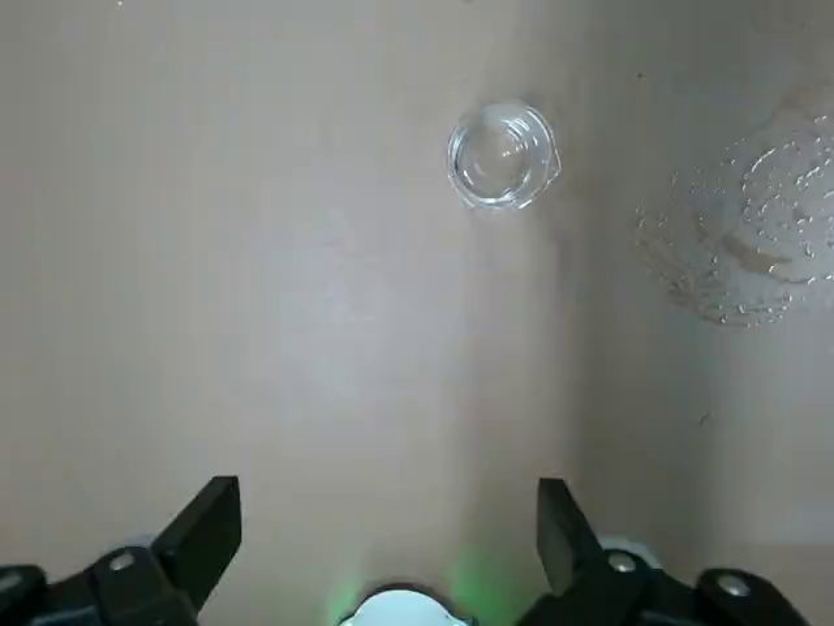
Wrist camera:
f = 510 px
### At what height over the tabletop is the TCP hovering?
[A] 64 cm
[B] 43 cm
B

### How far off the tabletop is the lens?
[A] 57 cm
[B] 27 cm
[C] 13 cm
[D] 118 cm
A

